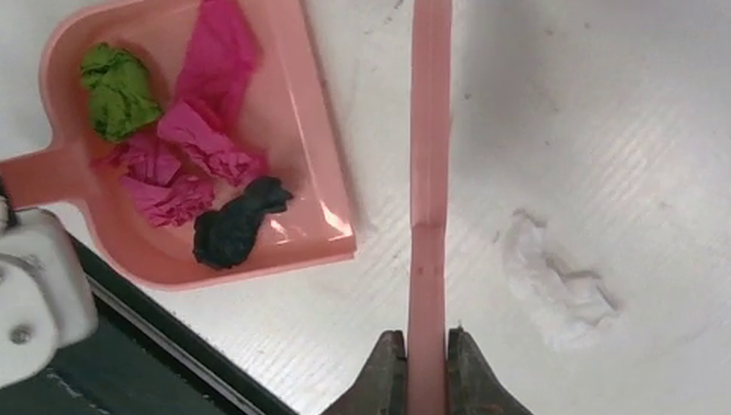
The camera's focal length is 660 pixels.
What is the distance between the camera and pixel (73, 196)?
33.8 cm.
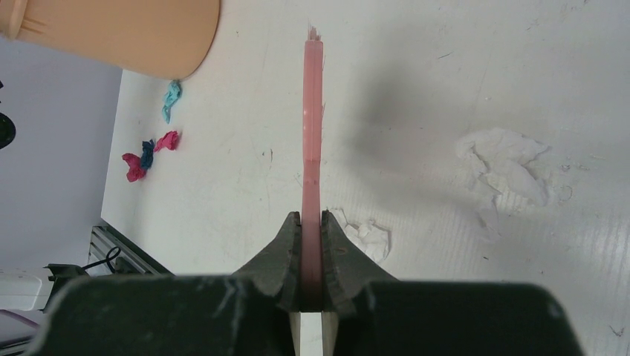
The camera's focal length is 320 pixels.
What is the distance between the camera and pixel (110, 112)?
81.8 cm.
